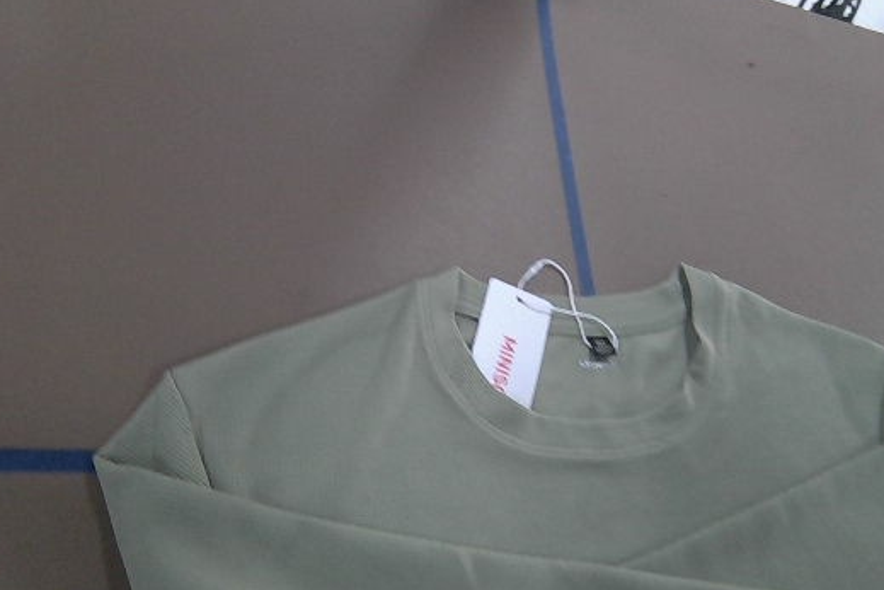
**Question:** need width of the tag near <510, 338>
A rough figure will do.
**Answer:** About 4 cm

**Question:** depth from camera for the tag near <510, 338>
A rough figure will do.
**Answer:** About 45 cm

